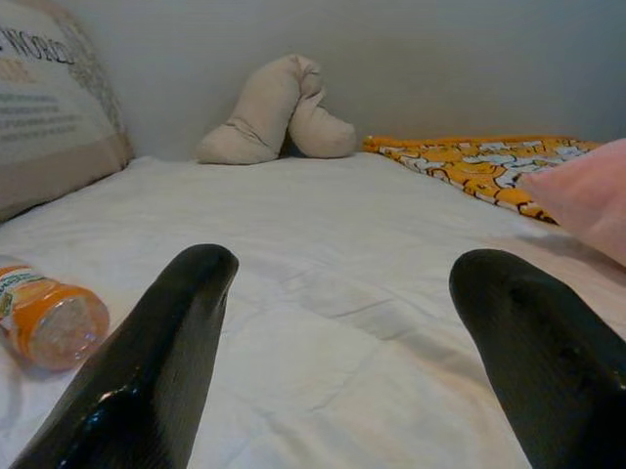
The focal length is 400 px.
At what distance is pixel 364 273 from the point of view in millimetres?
407

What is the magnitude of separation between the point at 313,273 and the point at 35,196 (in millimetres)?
564

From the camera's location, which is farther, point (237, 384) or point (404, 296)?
point (404, 296)

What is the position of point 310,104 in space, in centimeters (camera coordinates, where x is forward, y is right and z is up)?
(114.8, -0.2, 36.5)

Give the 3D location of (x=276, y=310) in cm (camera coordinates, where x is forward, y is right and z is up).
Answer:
(34.2, -3.0, -6.8)

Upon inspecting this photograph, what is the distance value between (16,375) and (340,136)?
3.192 ft

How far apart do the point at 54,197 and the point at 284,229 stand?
1.606ft

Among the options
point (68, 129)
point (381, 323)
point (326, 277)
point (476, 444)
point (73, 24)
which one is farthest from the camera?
point (73, 24)

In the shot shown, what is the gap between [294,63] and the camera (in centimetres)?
112.6

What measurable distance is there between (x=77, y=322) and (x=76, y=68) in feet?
3.052

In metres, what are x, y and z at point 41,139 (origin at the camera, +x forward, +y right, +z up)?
(0.717, -0.484, 0.165)

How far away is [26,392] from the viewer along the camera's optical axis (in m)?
0.252

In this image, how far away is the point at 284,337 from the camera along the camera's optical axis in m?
0.304

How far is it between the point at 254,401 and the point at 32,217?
0.591m

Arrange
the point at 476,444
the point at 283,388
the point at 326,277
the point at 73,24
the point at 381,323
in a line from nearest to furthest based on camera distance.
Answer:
the point at 476,444, the point at 283,388, the point at 381,323, the point at 326,277, the point at 73,24

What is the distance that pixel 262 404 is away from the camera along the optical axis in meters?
0.239

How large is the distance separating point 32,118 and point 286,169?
0.520 meters

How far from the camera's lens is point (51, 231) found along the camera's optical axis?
57.5 cm

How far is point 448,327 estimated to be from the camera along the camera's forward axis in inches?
11.98

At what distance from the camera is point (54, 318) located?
0.849ft

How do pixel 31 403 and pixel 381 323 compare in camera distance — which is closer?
pixel 31 403

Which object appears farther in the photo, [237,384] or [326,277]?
[326,277]

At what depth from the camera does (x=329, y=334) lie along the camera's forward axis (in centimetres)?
30.5
